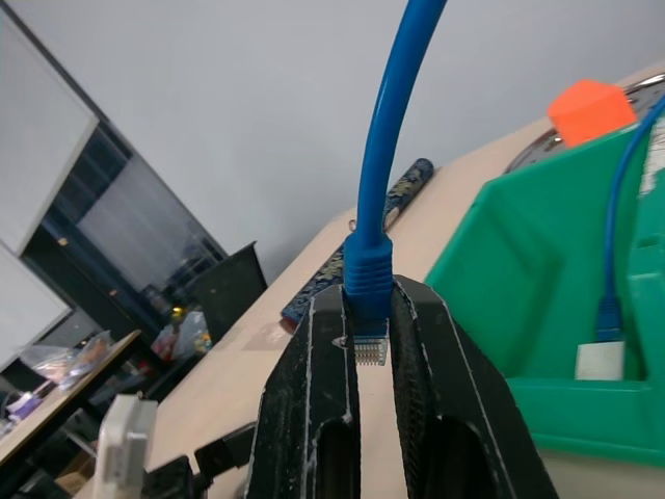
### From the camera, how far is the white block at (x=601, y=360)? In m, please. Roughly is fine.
0.19 meters.

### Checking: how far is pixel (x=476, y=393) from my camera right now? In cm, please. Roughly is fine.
6 centimeters.

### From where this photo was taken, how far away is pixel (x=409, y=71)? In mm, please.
70 millimeters.

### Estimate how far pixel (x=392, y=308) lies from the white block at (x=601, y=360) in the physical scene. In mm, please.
153 millimeters.

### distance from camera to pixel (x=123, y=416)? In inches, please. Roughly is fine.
10 inches.

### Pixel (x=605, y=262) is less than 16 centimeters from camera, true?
No.

